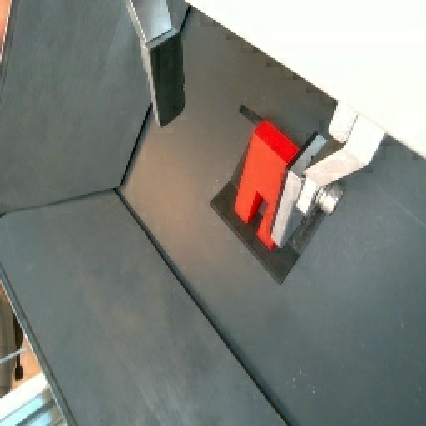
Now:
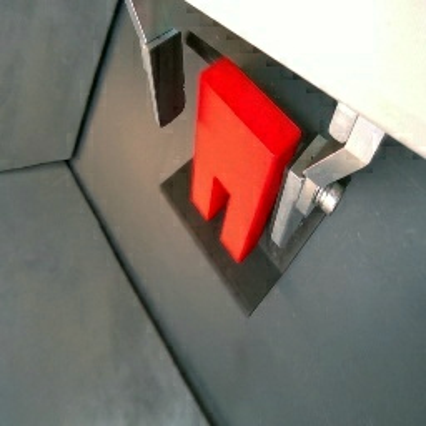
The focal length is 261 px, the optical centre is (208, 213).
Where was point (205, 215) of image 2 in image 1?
[245, 219]
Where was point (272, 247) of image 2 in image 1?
[291, 237]
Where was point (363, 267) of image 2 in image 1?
[352, 243]
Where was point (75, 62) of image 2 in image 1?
[129, 113]
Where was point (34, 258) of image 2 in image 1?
[98, 267]
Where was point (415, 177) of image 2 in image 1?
[379, 184]
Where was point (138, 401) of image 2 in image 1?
[195, 365]
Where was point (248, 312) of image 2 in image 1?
[280, 280]
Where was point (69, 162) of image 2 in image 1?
[117, 189]
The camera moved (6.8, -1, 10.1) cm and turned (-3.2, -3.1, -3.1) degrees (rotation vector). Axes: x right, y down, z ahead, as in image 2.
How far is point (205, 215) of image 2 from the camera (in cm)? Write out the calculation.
In image 1: (245, 219)
Lens distortion: small
Without the rotation = (245, 219) rotated by (3.2, 3.1, 3.1) degrees = (260, 207)
Parallax in x = 260 − 205 = 55 px
Pixels from centre = 260 − 208 = 52 px
Depth = (focal length × move right − pixels from centre × move ahead) ÷ parallax = (261 × 6.8 − 52 × 10.1) ÷ 55 = (1774.8 − 525.2) ÷ 55 = 1249.6 ÷ 55 = 22.7 cm
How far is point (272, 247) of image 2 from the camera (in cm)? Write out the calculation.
In image 1: (291, 237)
Lens distortion: small, but non-square pixels can throw off triangulation
Depth ≈ 22.1 cm
